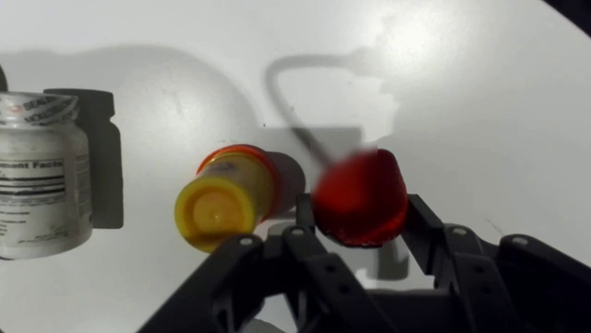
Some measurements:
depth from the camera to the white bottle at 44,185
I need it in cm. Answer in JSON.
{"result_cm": 16.9}
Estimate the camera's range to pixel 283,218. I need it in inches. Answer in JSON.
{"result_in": 8.3}
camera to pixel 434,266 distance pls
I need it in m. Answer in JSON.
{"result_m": 0.134}
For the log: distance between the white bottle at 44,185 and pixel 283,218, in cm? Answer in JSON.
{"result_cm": 12.7}
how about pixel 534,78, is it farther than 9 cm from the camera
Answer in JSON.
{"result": true}
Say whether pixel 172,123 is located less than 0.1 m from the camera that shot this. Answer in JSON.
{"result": false}
